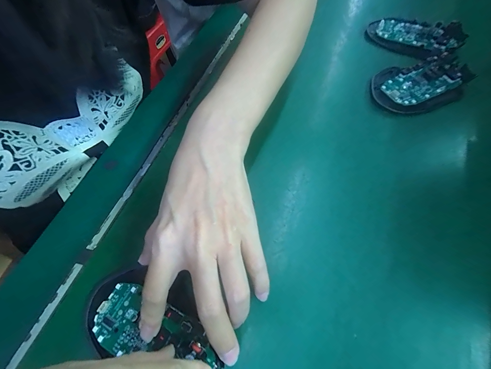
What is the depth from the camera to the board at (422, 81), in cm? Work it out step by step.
Edge pixels: (372, 100), (475, 75)
Real size parallel to the image plane: about 12.3 cm
Size in the image = sqrt((475 - 372)^2 + (100 - 75)^2) = 106 px
Focal length: about 210 px
Depth = focal length * real size / size in the image = 210 * 12.3 / 106 = 24.4 cm
